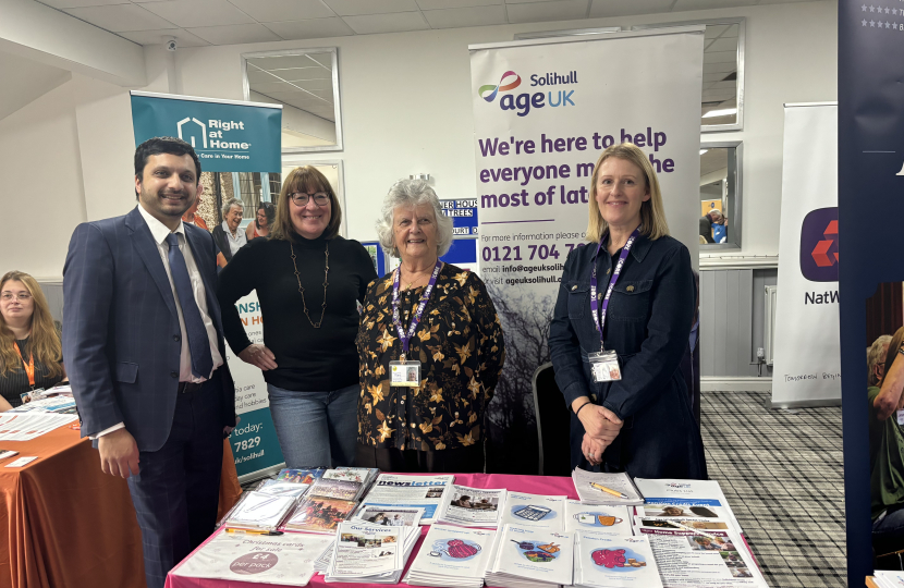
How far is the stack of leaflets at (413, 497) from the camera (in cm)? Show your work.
Edge pixels: (361, 505), (454, 476)
Actual size ≈ 26.0 cm
Size in the image = √((454 - 361)² + (505 - 476)²) = 97 px
Focal length ≈ 520 px
Distance = focal length · actual size / size in the image = 520 · 26.0 / 97 = 139.4 cm
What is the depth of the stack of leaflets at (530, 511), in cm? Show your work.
Edge pixels: (503, 509), (564, 514)
Actual size ≈ 15.2 cm
Size in the image = √((564 - 503)² + (514 - 509)²) = 61 px
Distance = focal length · actual size / size in the image = 520 · 15.2 / 61 = 129.6 cm
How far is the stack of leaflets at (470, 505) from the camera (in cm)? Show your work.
Edge pixels: (440, 503), (503, 509)
Actual size ≈ 15.8 cm
Size in the image = √((503 - 440)² + (509 - 503)²) = 63 px
Distance = focal length · actual size / size in the image = 520 · 15.8 / 63 = 130.4 cm
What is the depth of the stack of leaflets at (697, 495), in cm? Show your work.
Edge pixels: (633, 478), (731, 508)
Actual size ≈ 25.8 cm
Size in the image = √((731 - 633)² + (508 - 478)²) = 102 px
Distance = focal length · actual size / size in the image = 520 · 25.8 / 102 = 131.5 cm
